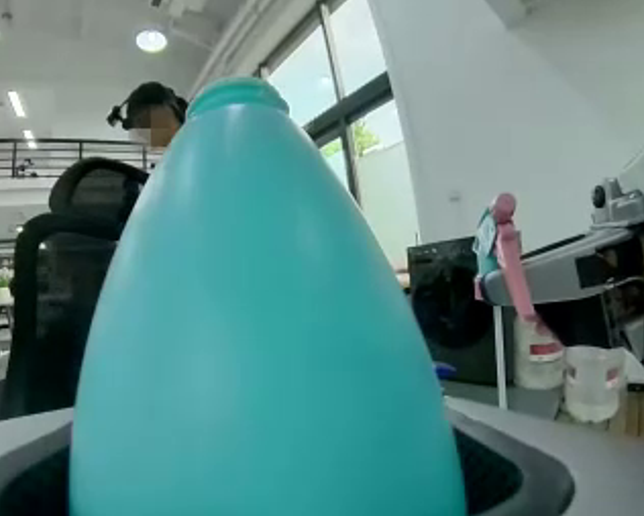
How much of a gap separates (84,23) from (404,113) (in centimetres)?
540.2

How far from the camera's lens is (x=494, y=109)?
7.254ft

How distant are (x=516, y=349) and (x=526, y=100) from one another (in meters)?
1.774

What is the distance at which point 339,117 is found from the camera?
3.825 metres

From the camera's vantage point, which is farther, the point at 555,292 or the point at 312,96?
the point at 312,96

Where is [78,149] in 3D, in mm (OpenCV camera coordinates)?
(-4499, -2067, 4472)

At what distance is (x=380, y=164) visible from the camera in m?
3.628

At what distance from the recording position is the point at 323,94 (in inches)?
164.25

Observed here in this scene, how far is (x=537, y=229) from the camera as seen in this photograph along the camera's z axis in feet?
7.014

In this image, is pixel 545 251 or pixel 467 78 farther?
pixel 467 78

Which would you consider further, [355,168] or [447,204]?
[355,168]

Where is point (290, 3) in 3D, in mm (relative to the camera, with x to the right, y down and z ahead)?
(-343, -3839, 3816)

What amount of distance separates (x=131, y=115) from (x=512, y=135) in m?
2.530

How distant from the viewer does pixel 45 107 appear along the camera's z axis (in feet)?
14.379

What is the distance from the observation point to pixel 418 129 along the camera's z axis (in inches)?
108.37

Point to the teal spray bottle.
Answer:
[265, 406]

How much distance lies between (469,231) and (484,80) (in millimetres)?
1247

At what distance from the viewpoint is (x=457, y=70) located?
92.69 inches
